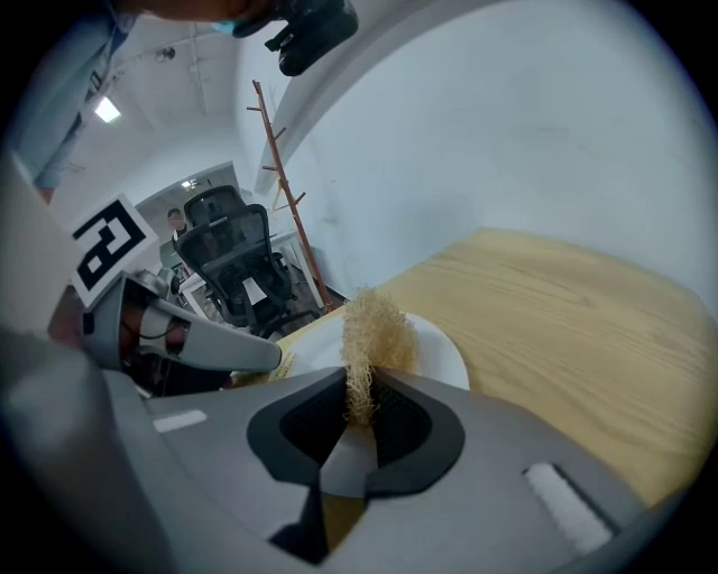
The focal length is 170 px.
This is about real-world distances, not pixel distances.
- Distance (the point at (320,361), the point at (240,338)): 7.7 centimetres
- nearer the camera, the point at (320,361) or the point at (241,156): The point at (320,361)
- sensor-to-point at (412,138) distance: 39.4 centimetres
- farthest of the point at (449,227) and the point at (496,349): The point at (449,227)
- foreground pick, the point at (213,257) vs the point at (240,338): The point at (240,338)
